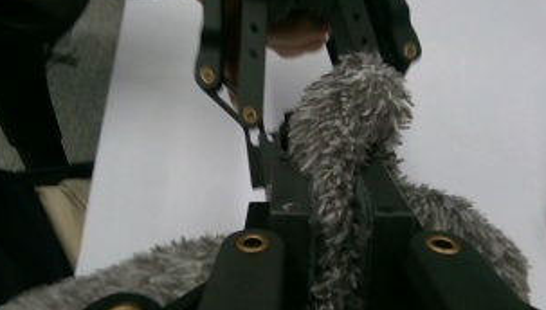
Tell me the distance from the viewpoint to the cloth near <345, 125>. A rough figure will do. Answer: ~94 mm
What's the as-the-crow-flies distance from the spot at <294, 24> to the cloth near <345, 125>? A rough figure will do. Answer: ~111 mm
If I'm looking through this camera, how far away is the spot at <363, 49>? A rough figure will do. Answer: ~156 mm
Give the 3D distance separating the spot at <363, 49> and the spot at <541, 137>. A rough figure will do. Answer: ~248 mm
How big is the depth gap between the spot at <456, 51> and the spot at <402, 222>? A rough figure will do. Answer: ~302 mm
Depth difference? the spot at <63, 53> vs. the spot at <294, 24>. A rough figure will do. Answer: ~1152 mm
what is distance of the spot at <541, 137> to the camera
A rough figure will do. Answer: ~316 mm
